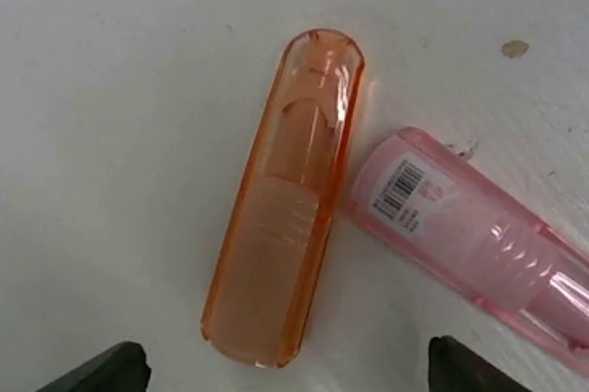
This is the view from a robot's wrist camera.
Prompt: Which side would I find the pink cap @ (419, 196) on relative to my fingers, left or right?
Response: right

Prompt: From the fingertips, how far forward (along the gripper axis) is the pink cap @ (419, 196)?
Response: 2.7 cm

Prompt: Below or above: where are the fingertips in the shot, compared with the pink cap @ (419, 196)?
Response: below

